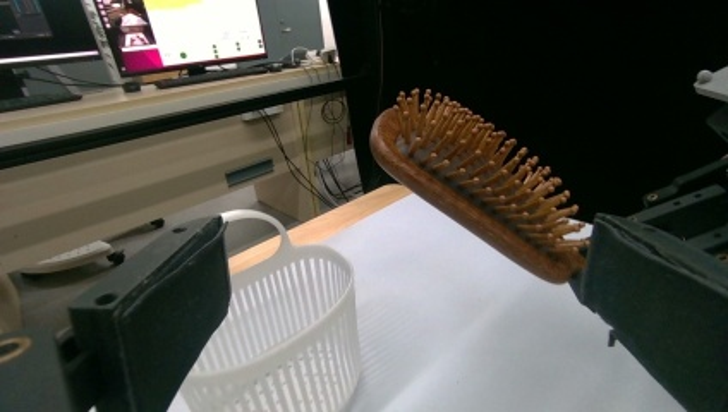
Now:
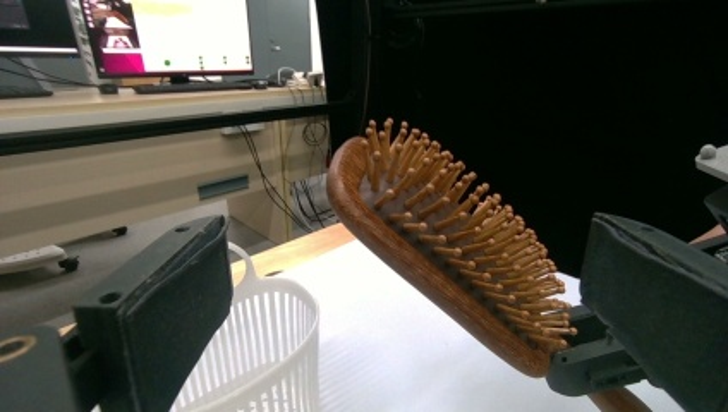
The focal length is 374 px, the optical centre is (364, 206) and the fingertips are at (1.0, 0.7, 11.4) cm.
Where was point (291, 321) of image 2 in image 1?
[327, 283]
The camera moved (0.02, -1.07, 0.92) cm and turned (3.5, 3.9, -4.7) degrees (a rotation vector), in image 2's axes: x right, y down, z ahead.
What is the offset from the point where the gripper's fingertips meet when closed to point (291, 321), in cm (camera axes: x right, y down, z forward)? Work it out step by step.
Match in image 1: (327, 283)
Lens distortion: small
Without the rotation = (327, 283) rotated by (-3.5, -3.9, 4.7) degrees = (293, 304)
Shift in y = 304 - 321 = -17 px
Pixels from centre = 304 - 206 = 98 px
Depth = (focal length · move down - pixels from centre · move ahead) / shift = (374 · (-1.07) - 98 · 0.92) / (-17) = (-400.18 - 90.16) / (-17) = -490.34 / (-17) = 28.8 cm
Right of the camera = (x - centre x) · depth / focal length = (291 - 364) · 28.8 / 374 = -5.6 cm
Down from the camera = (y - centre y) · depth / focal length = (321 - 206) · 28.8 / 374 = 8.9 cm
Offset = (right, down, depth) - fingertips = (-5.6, 8.9, 28.8) - (1.0, 0.7, 11.4) = (-6.6, 8.2, 17.4) cm
If I closed now, would that point be between the fingertips? no
